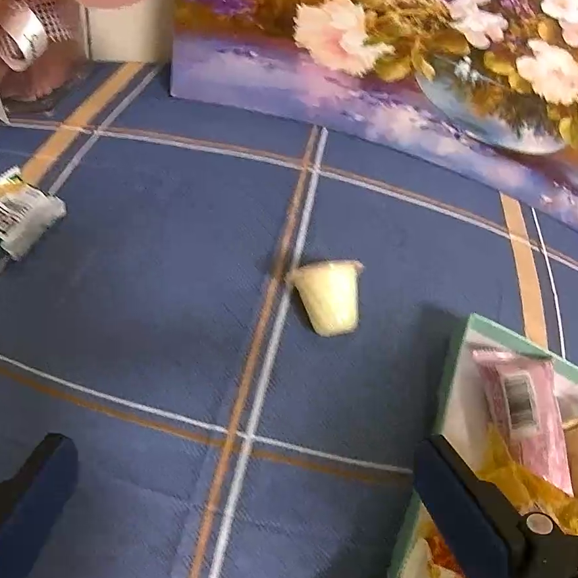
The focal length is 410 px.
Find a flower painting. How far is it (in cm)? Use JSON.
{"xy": [440, 3], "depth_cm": 22.5}
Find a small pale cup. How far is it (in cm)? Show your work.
Location: (326, 296)
Edges: (324, 261), (324, 336)
Size in the image = 336 - 261 = 75 px
Actual size ~ 4.3 cm
Depth = focal length * actual size / size in the image = 410 * 4.3 / 75 = 23.5 cm
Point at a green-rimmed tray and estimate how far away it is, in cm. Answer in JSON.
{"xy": [454, 372], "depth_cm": 20.4}
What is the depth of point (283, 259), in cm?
26.9
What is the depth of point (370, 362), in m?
0.237
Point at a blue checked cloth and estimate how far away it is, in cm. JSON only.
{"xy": [139, 332], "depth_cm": 23.5}
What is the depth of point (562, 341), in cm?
25.6
